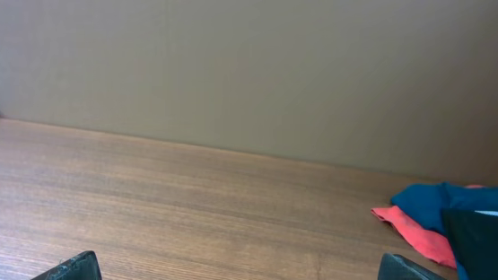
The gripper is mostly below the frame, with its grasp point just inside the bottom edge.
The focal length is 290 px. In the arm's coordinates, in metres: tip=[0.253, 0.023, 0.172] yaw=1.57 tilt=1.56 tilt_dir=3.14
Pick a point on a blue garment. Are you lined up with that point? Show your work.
Blue garment: pixel (423, 200)
Going straight down, the gripper lands: below the picture
Gap right in the picture: about 0.289 m
Gap up in the picture: about 0.306 m
Picture right, in the arm's axes = (cos(yaw), sin(yaw)) = (cos(1.57), sin(1.57)) = (0.001, 1.000)
Picture up, in the arm's axes = (-sin(yaw), cos(yaw)) = (-1.000, 0.001)
Move = gap right * picture right + gap up * picture up = 0.289 * (0.001, 1.000) + 0.306 * (-1.000, 0.001) = (-0.306, 0.289) m
New position = tip + move = (0.253, 0.023) + (-0.306, 0.289) = (-0.053, 0.312) m
Distance to move = sqrt((-0.306)^2 + 0.289^2) = 0.421 m
Lined up (within 0.02 m)? 0.421 >= 0.02, so no
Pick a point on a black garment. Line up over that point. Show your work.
Black garment: pixel (493, 240)
Going straight down, the gripper lands: below the picture
Gap right in the picture: about 0.313 m
Gap up in the picture: about 0.203 m
Picture right, in the arm's axes = (cos(yaw), sin(yaw)) = (cos(1.57), sin(1.57)) = (0.001, 1.000)
Picture up, in the arm's axes = (-sin(yaw), cos(yaw)) = (-1.000, 0.001)
Move = gap right * picture right + gap up * picture up = 0.313 * (0.001, 1.000) + 0.203 * (-1.000, 0.001) = (-0.203, 0.313) m
New position = tip + move = (0.253, 0.023) + (-0.203, 0.313) = (0.050, 0.336) m
Distance to move = sqrt((-0.203)^2 + 0.313^2) = 0.373 m
Lined up before moving (within 0.02 m)? 0.373 >= 0.02, so no
